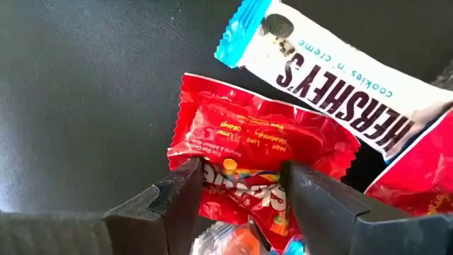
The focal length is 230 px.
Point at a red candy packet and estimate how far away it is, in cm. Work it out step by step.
Position in the image: (249, 131)
Edge pixels: (222, 220), (276, 100)
Span in pixels = √((276 − 222)² + (220 − 100)²) = 132 px
Physical span ≈ 5.6 cm
Distance from the camera = focal length × physical span ÷ span in pixels = 230 × 5.6 ÷ 132 = 9.8 cm
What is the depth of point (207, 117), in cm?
9.3
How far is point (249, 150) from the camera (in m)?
0.092
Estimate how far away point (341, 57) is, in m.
0.078
